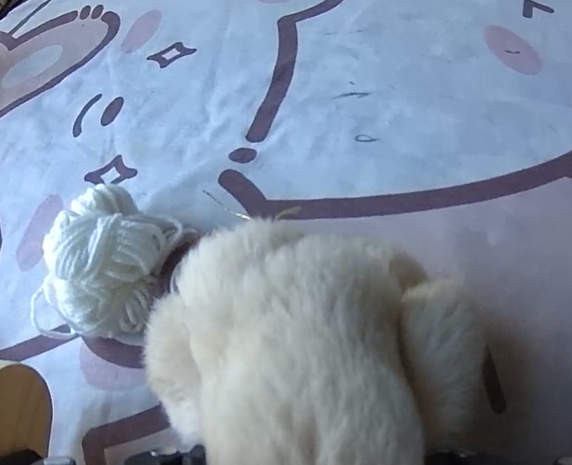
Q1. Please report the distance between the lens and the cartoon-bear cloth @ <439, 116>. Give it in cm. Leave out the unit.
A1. 26.8

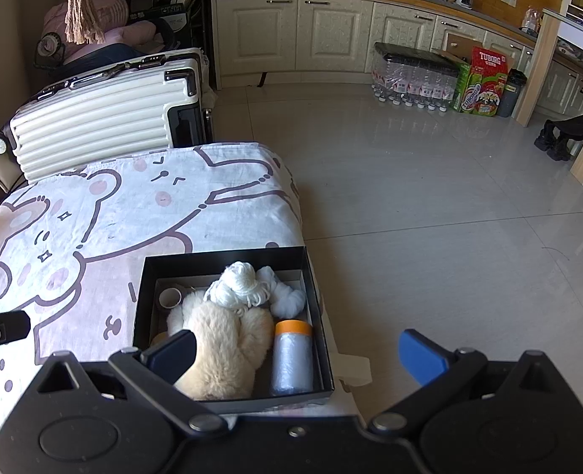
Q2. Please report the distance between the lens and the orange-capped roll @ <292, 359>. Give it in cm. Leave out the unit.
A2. 30.6

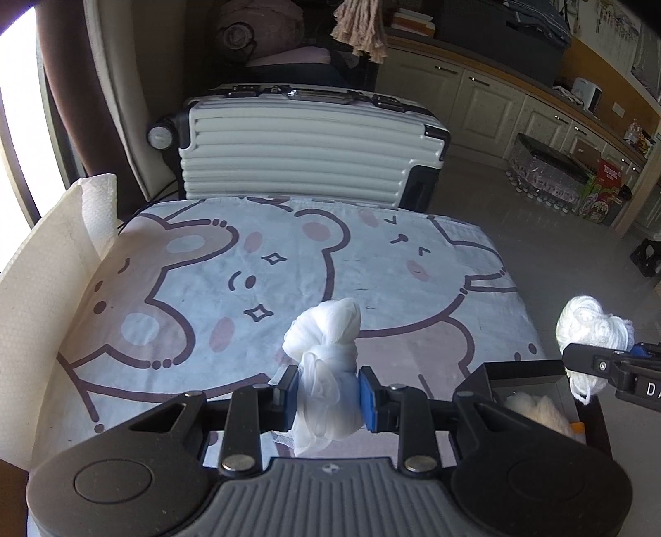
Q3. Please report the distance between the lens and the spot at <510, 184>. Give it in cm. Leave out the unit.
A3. 122.5

